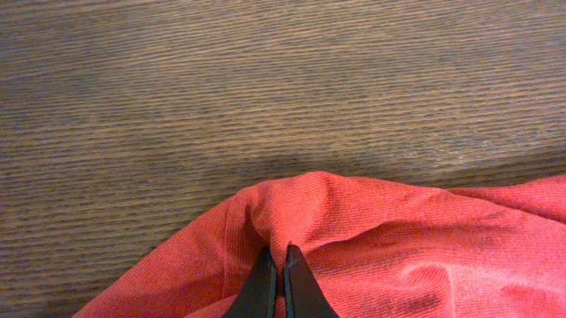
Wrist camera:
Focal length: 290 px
Prompt: Please compute the straight-line distance between the orange-red T-shirt @ [399, 238] and pixel [156, 244]. I need it in cm.
Response: 8.9 centimeters

Prompt: What's the depth to the orange-red T-shirt @ [399, 238]? I need it in cm.
Response: 10.0 centimeters

Prompt: How far does pixel [156, 244] lie from the point of view of this shot? I need it in cm.
Response: 10.8 centimeters

Prompt: Need depth of pixel [551, 167] from the camera. I need it in cm.
Response: 11.2 centimeters

Prompt: If I'm looking through this camera, how far away is pixel [59, 132]? I need it in cm.
Response: 11.7 centimeters

Prompt: Estimate depth: pixel [432, 44]. I need it in cm.
Response: 12.2 centimeters

Prompt: How far off is pixel [13, 212] from whoever took this picture? I need it in cm.
Response: 11.1 centimeters

Prompt: Camera-to-pixel [155, 223] range? I need it in cm.
Response: 10.9 centimeters

